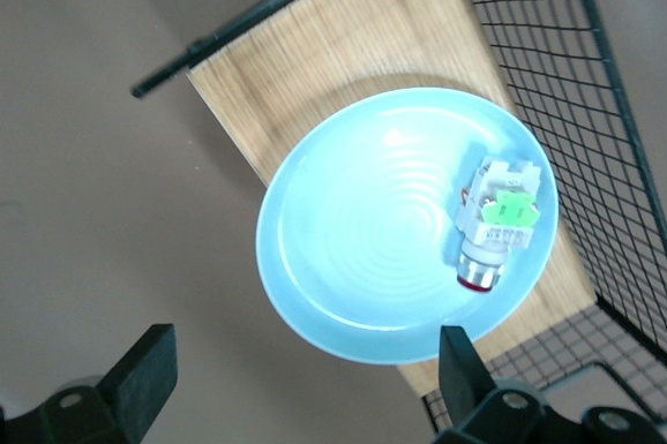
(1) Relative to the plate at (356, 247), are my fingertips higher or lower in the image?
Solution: The fingertips are lower in the image.
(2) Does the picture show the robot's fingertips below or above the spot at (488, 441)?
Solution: In the picture, the robot's fingertips are above the spot at (488, 441).
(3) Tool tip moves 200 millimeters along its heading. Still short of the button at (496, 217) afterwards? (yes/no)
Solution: no
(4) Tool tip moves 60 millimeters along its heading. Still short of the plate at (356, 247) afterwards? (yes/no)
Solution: yes
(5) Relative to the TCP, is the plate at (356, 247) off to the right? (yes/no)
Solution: yes
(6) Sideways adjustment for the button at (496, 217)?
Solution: 103 millimeters right, more or less.
